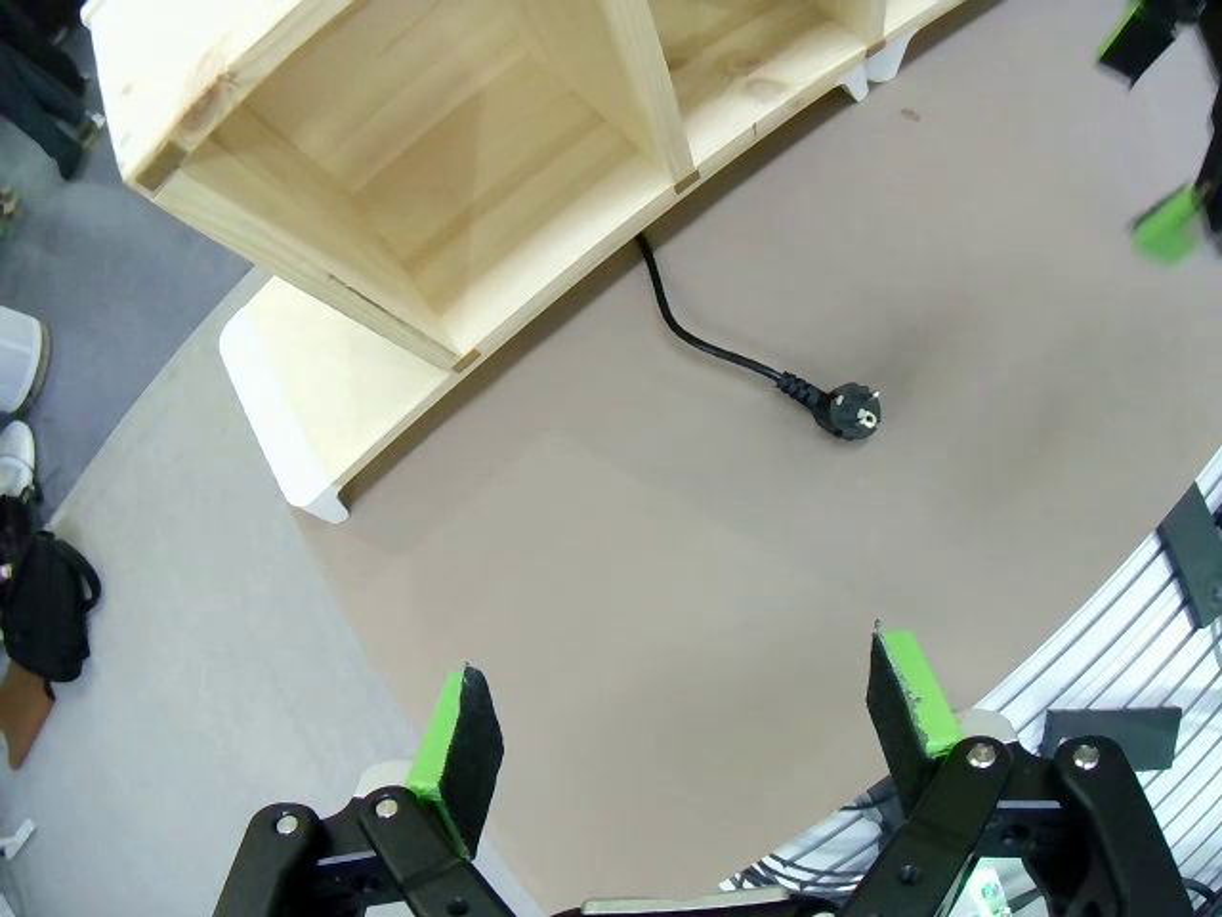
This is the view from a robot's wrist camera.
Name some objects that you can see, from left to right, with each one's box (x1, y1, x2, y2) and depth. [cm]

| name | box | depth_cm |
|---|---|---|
| black bag | [0, 531, 101, 682] | 152.1 |
| white shoe | [0, 420, 36, 497] | 174.7 |
| wooden shelf unit | [82, 0, 960, 520] | 47.6 |
| black power plug | [636, 235, 882, 441] | 42.0 |

